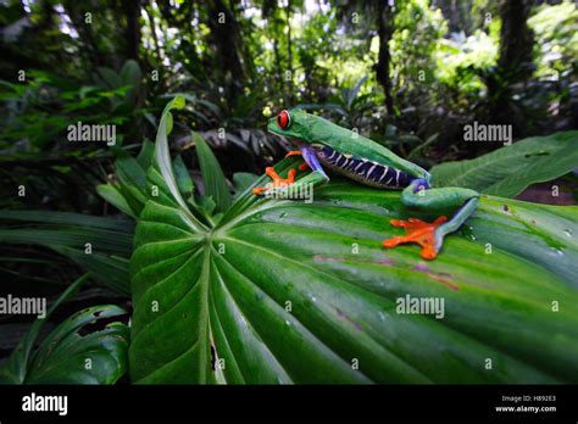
Operator: How far into the scene is pixel 313,313, counting from the camera?
Robot: Approx. 8.4 cm.
Operator: Let me know the depth of the red eyed tree frog.
Robot: Approx. 11.5 cm.
Operator: Between pixel 562,349 and pixel 279,249, which is nearer the lens?
Robot: Pixel 562,349.
Operator: How far is pixel 553,353 from where the picture was taken?
Robot: Approx. 7.0 cm.
Operator: Distance of pixel 562,349 relative to the red eyed tree frog @ 371,174?
Robot: Approx. 6.2 cm.
Operator: Pixel 279,249 and pixel 553,353: distance?
Robot: Approx. 5.8 cm.
